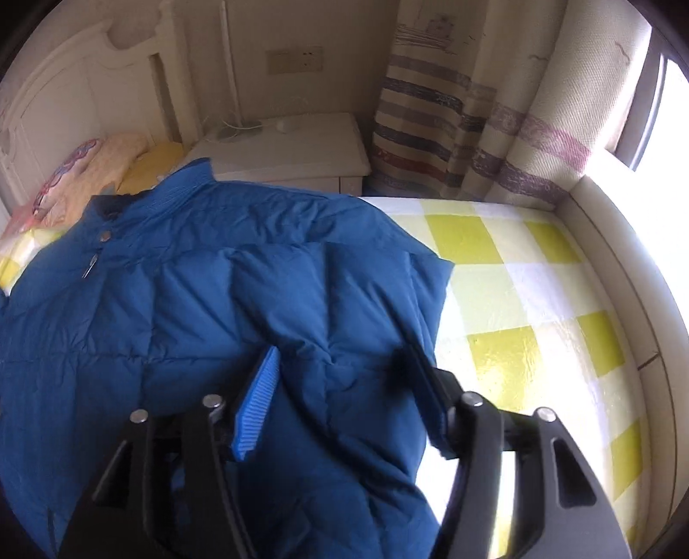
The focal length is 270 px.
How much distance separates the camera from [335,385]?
0.340 feet

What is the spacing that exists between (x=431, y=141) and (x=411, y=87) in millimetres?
135

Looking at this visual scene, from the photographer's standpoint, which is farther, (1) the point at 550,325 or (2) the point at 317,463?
(1) the point at 550,325

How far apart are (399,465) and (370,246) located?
0.374ft

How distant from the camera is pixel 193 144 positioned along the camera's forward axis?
726 mm

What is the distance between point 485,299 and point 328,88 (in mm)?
837

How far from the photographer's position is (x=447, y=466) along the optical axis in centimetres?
10.5

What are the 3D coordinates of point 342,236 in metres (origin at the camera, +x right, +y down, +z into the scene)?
(-0.001, -0.026, 0.160)

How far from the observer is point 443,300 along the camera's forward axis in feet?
0.471

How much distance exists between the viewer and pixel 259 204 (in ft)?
0.607

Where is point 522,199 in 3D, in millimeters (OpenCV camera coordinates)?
(193, -88, 234)

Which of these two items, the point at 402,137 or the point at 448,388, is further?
the point at 402,137

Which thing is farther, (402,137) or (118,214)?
(402,137)

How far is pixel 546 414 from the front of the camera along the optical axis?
60 mm

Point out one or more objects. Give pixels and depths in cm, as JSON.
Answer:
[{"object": "checked bedsheet", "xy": [518, 274], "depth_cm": 18.3}, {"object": "folded sleeve", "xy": [345, 309], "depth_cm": 12.0}]

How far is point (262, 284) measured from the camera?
0.405 feet

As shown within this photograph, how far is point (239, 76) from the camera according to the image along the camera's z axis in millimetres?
621

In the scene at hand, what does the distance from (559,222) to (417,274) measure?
9.34 inches
